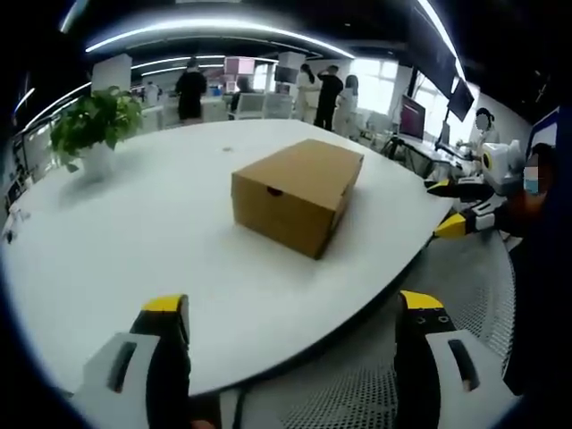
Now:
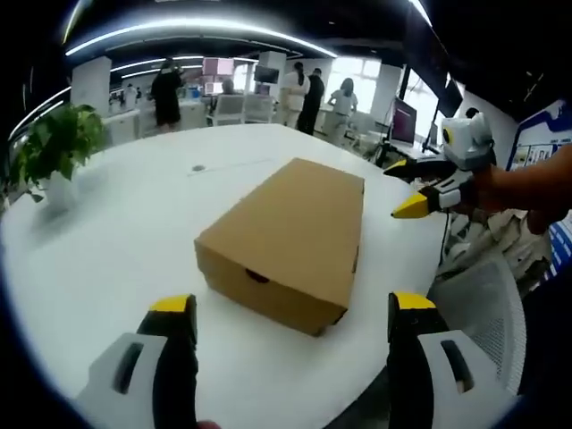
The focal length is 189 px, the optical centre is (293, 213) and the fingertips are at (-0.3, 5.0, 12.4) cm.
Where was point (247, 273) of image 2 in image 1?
[267, 191]
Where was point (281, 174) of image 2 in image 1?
[295, 146]
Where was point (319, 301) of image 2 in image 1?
[315, 207]
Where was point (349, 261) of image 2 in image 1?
[340, 190]
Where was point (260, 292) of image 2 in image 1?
[274, 210]
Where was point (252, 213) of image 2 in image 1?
[273, 163]
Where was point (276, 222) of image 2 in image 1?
[289, 168]
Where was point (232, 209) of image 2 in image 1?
[258, 161]
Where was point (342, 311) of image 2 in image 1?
[331, 217]
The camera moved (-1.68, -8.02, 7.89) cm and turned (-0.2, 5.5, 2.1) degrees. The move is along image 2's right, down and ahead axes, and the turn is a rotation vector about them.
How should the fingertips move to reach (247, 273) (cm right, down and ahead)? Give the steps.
Same point in image 1: (267, 191)
Lens distortion: small
Corrected for the turn = (267, 191) rotated by (0.2, -5.5, -2.1) degrees = (247, 191)
Disparity in y = 191 - 273 = -82 px
Pixels from centre = 191 - 213 = -22 px
Depth = (focal length * move down - pixels from centre * move ahead) / disparity = (189 * (-8.02) - (-22) * 7.89) / (-82) = (-1515.78 - (-173.58)) / (-82) = -1342.2 / (-82) = 16.4 cm
Right of the camera: about -4.2 cm
Down from the camera: about 5.6 cm
From the fingertips = (right, down, depth) - fingertips = (-4.2, 5.6, 16.4) - (-0.3, 5.0, 12.4) = (-3.9, 0.6, 4.0) cm
Between the fingers? no
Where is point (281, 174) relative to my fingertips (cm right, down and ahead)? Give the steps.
Same point in image 1: (295, 146)
Lens distortion: too large to triangulate
Depth: about 31.2 cm
Right of the camera = (x - centre x) * depth / focal length = (281 - 293) * 31.2 / 189 = -2.0 cm
Down from the camera = (y - centre y) * depth / focal length = (174 - 213) * 31.2 / 189 = -6.4 cm
From the fingertips = (right, down, depth) - fingertips = (-2.0, -6.4, 31.2) - (-0.3, 5.0, 12.4) = (-1.7, -11.4, 18.8) cm
Between the fingers? no
